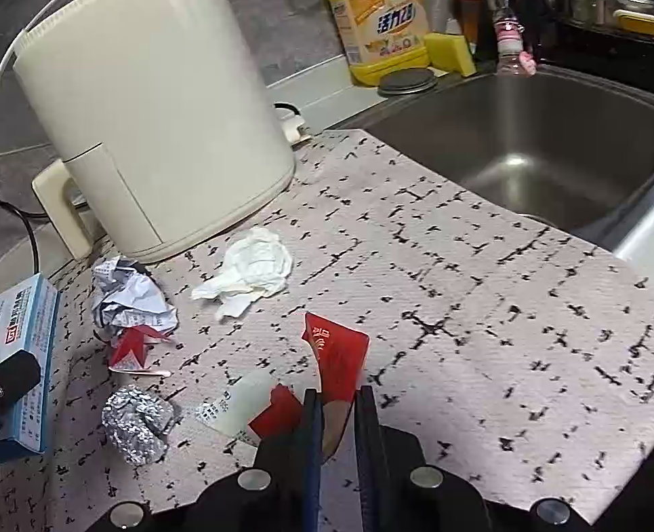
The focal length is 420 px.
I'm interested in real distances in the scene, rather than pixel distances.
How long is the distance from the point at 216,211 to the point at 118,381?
0.550 ft

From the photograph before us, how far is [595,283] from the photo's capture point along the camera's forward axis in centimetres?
21.3

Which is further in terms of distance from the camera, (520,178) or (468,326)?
(520,178)

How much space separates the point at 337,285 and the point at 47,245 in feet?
1.484

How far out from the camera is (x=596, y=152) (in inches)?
18.10

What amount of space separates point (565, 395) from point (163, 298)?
284 mm

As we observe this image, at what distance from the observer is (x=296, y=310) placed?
28.4 cm

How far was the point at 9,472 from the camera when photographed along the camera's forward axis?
0.798 ft

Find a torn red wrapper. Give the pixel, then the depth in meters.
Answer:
[339, 351], 0.132 meters

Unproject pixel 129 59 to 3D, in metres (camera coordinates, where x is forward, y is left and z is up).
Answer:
(0.264, 0.149, 0.159)

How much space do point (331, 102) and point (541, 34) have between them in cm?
34.0

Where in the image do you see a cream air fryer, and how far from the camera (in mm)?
(151, 111), 292 mm

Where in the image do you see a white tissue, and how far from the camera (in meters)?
[249,268], 0.305 meters

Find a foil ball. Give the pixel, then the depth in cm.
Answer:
[134, 425], 21.3 cm

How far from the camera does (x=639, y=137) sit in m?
0.386

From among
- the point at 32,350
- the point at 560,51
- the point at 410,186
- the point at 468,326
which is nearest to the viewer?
the point at 32,350

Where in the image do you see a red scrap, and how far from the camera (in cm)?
(131, 348), 27.1 cm

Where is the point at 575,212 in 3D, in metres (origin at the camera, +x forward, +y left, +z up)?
(0.502, -0.342, 0.078)

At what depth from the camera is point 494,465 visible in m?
0.165

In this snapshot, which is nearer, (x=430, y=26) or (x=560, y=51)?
(x=560, y=51)

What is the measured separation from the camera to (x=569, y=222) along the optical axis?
0.502 meters

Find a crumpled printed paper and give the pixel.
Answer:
(131, 299)

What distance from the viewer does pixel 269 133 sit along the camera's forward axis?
368 mm
